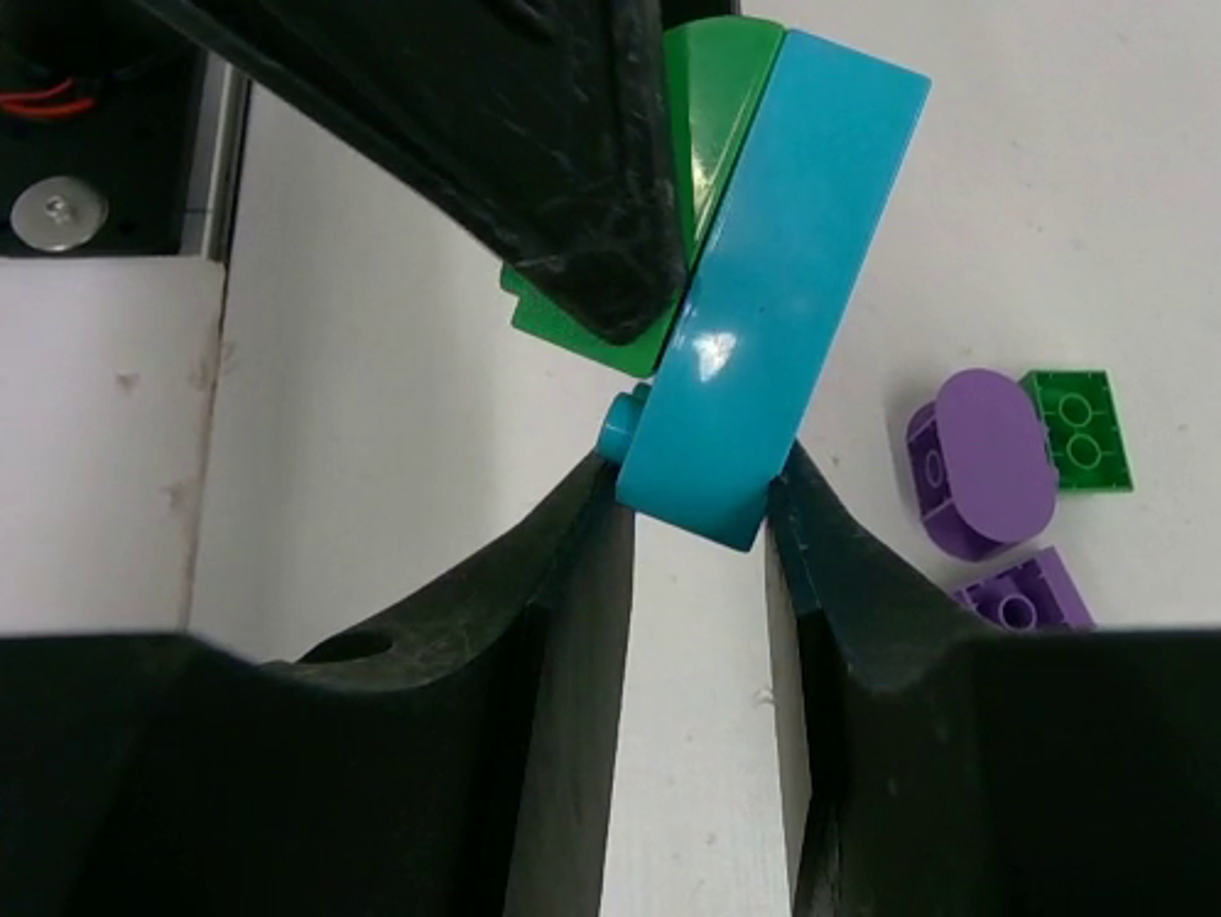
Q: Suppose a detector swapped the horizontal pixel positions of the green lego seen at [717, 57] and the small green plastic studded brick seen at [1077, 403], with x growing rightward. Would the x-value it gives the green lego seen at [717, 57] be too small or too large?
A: Too large
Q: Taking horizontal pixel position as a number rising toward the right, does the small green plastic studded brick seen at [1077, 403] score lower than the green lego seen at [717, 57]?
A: No
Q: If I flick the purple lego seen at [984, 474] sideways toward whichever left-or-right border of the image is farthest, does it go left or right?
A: Left
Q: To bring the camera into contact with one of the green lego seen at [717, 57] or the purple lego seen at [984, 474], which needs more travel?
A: The purple lego
